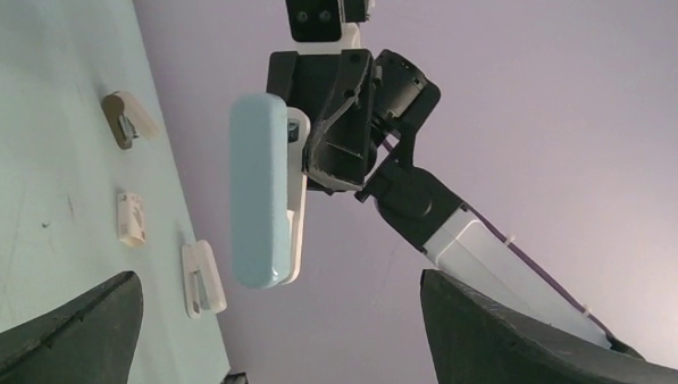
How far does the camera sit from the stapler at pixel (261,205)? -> 25.2 centimeters
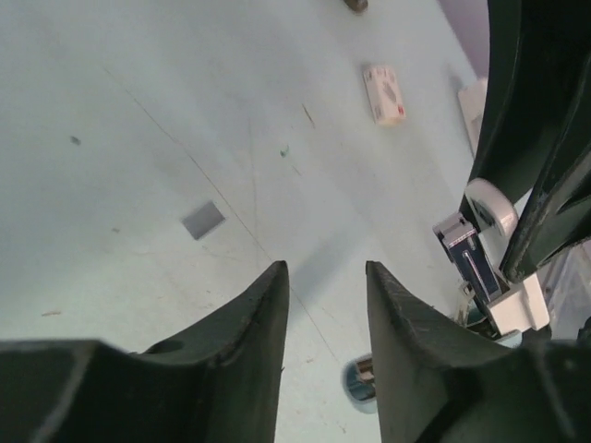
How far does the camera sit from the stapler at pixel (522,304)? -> 19.0 centimeters
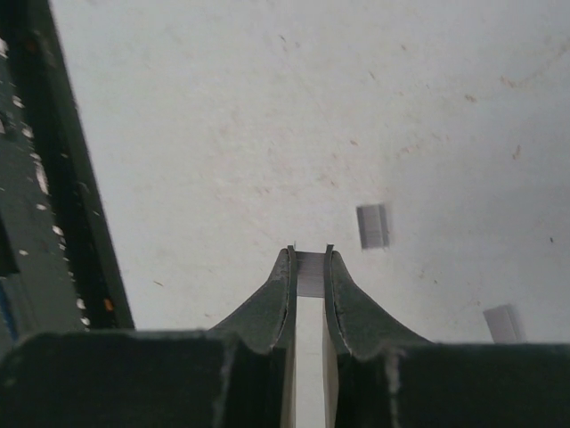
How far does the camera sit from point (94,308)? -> 28.0 centimeters
